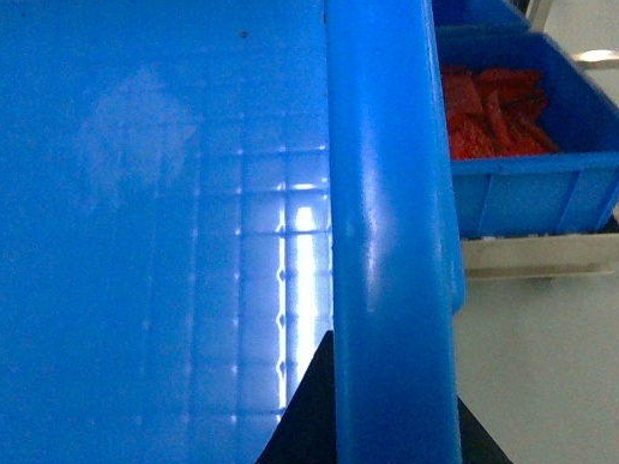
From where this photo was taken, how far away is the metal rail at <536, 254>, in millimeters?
I'd estimate 850 mm.
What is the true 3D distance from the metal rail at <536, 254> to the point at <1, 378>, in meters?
0.832 m
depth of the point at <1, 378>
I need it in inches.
About 8.9 in.
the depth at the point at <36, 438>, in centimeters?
The point at <36, 438> sits about 21.7 cm away.
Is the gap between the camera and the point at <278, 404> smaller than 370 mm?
Yes.
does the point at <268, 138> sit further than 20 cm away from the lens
Yes.
